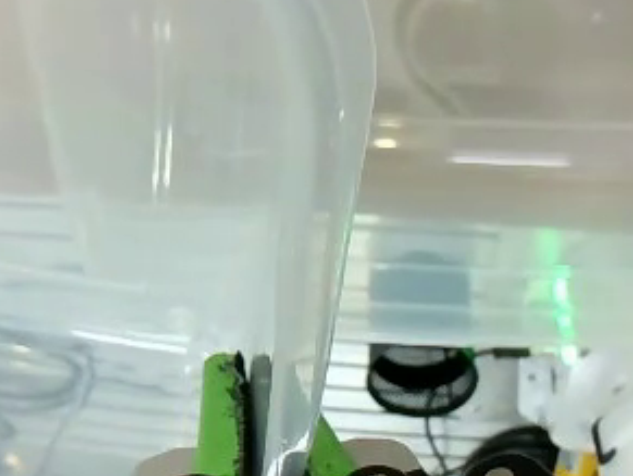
1. From the spot at 401,244, how far is the spot at 479,392 in mm? No need to be exact.
~327 millimetres
2. Based on this photo, what's the distance between the spot at 525,220 and the spot at 462,177 in mm? No need to be exact.
Somewhere around 44 millimetres.
3. please estimate depth for the spot at 525,220
Measure in mm. No need to be exact.
About 403 millimetres.
4. how much further back is the spot at 479,392 compared to the spot at 501,331
Measure in mm. No need to be exact.
The spot at 479,392 is farther by 248 millimetres.
5. Depth of the spot at 436,270 from the viewer in mm? No need to be exact.
Its depth is about 425 millimetres.
6. So how far away from us is the spot at 462,177 in this picture in mm? No need to be exact.
It's about 389 millimetres away.
